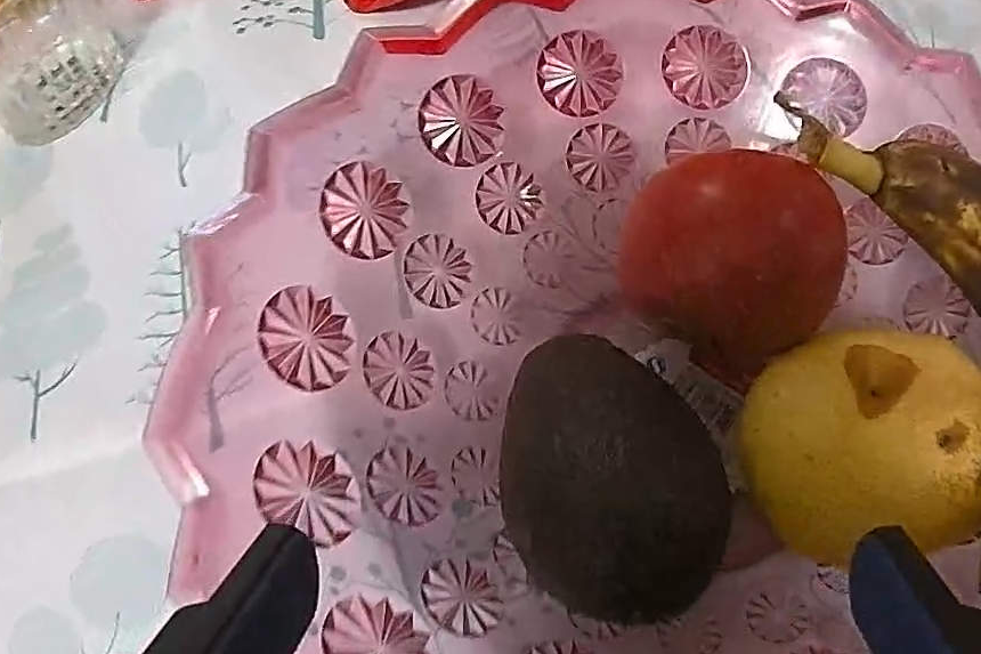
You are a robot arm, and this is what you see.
Query: Turning the photo upside down by flipping it top to bottom, on which side would the red apple appear, left or right?
Result: right
Query: Starting at the yellow pear in the picture, which direction, right or left, leads horizontally to the dark avocado?
Result: left
Query: To put the yellow pear at the image centre by turning the camera, should the camera turn right or left?
Result: right
Query: To centre the red apple in the next shot, should the wrist yaw right or left?
Result: right
